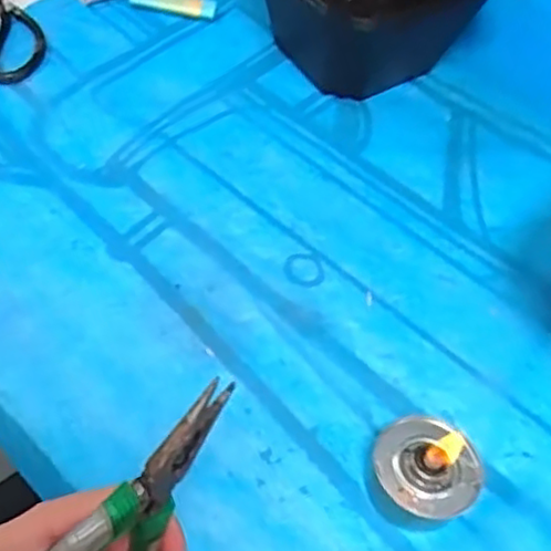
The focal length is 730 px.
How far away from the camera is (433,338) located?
53.0 cm

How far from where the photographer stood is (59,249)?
536 mm

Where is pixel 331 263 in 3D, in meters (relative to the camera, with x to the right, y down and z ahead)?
(0.040, -0.008, 0.558)

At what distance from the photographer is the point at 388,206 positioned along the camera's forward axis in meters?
0.598

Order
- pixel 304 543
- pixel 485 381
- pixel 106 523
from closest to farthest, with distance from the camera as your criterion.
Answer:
pixel 106 523 → pixel 304 543 → pixel 485 381

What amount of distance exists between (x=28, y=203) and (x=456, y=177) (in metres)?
0.346

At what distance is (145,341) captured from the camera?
49.4 cm

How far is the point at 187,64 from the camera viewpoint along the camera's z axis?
0.677 metres

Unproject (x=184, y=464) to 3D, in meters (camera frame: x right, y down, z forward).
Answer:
(-0.043, 0.089, 0.342)

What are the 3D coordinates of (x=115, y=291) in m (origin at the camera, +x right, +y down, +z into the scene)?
(-0.116, 0.012, 0.521)

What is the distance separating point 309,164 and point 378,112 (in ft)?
0.302

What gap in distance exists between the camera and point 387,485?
0.437 metres

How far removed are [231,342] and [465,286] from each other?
0.583ft

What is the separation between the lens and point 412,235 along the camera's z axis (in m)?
0.582

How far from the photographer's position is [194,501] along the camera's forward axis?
17.48 inches

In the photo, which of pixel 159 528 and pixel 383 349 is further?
pixel 383 349

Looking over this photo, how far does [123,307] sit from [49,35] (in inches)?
13.27

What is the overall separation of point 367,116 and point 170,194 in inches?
7.65

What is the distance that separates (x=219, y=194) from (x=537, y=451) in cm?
29.4

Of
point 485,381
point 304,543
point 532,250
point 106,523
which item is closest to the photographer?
point 106,523

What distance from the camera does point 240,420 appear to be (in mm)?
480

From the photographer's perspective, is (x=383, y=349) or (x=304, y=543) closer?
(x=304, y=543)
